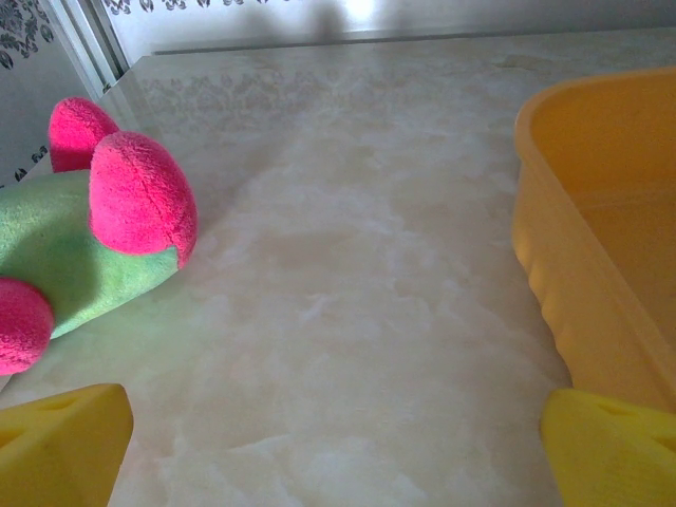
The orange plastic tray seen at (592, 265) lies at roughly 12 centimeters from the camera.
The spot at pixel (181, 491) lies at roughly 14 centimeters from the camera.
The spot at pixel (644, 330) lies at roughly 10 centimeters from the camera.
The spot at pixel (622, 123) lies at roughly 20 centimeters from the camera.
